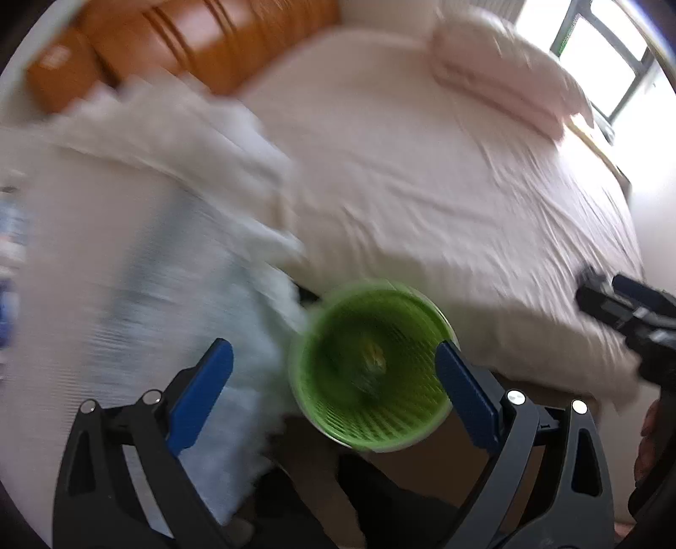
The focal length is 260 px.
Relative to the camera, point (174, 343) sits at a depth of 0.146 m.
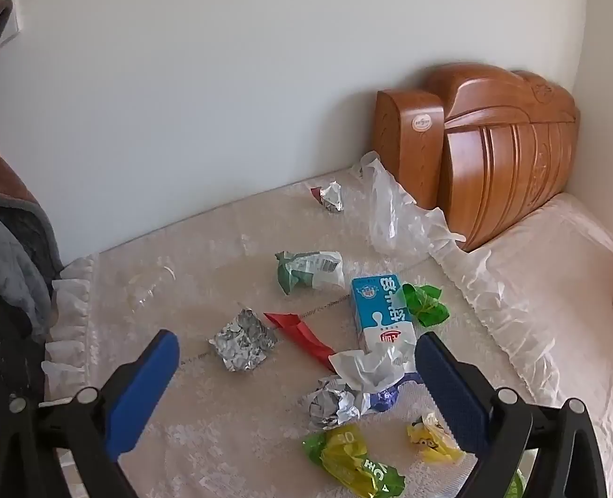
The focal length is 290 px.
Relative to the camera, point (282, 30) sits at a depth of 0.389 m.
